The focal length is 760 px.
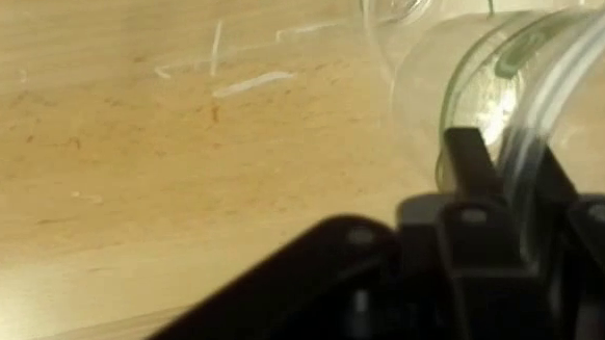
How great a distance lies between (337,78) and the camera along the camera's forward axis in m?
0.401

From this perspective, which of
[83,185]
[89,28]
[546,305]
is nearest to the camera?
[546,305]

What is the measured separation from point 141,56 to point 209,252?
0.363 feet

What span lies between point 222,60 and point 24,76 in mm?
91

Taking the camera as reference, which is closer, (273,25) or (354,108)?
(273,25)

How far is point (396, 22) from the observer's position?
1.308ft

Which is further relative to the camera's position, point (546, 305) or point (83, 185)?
point (83, 185)

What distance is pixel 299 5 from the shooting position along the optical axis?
1.259 feet

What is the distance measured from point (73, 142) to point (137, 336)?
4.48 inches

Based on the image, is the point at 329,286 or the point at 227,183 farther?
the point at 227,183

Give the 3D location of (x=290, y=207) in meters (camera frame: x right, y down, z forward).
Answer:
(-0.006, 0.020, 0.419)

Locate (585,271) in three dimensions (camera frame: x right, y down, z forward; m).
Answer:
(0.044, 0.016, 0.116)

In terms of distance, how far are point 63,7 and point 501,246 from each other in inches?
11.56

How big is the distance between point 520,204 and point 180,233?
282 millimetres

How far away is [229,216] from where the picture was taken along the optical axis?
16.21 inches

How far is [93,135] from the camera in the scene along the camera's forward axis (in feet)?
1.246

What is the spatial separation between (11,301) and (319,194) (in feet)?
0.538

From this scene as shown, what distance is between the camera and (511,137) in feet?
0.500

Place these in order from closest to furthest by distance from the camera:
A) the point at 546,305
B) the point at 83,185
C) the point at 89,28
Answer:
the point at 546,305 → the point at 89,28 → the point at 83,185

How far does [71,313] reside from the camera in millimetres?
408

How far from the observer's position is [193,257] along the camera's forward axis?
1.360ft

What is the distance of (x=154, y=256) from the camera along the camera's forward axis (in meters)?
0.409

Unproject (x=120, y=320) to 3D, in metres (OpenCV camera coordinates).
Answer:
(-0.096, 0.080, 0.417)
